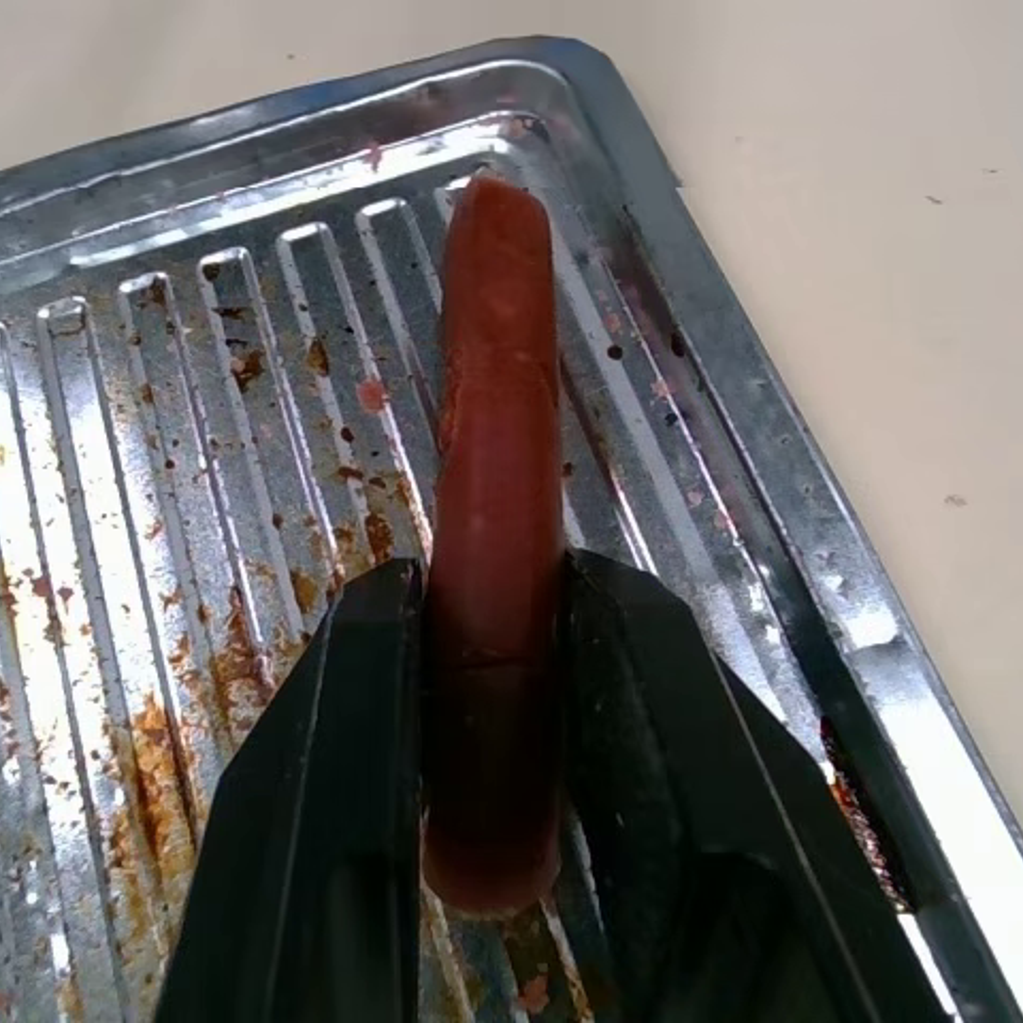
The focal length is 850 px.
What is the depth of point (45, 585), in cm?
12.0
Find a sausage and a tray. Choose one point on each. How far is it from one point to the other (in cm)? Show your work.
Sausage: pixel (493, 693), depth ≈ 8.5 cm
Tray: pixel (109, 388), depth ≈ 12.8 cm
Gap across the image ≈ 6.7 cm
Depth gap = 12.8 - 8.5 = 4.3 cm
Distance = √(gap across the image² + depth gap²) = √(6.7² + 4.3²) = 8.0 cm
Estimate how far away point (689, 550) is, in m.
0.106
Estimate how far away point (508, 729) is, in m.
0.085
